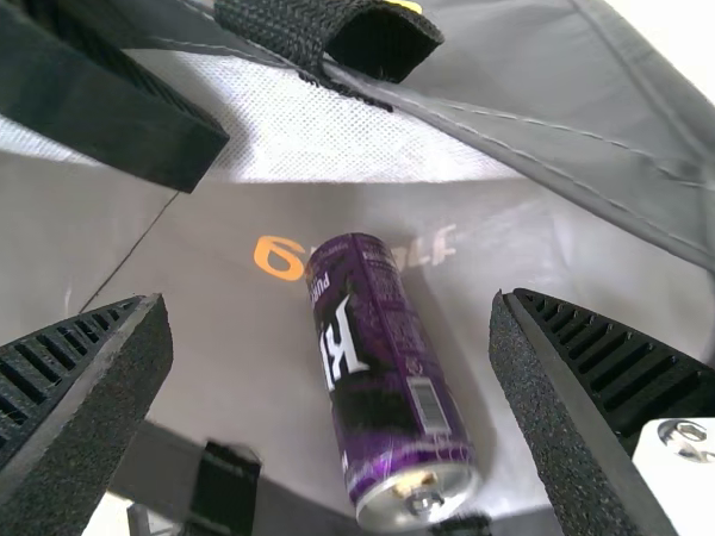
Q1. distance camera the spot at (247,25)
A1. 9.5 cm

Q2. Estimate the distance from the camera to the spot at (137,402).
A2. 9.8 cm

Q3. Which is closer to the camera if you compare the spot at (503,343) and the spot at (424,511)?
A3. the spot at (503,343)

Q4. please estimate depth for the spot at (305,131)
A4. 14.3 cm

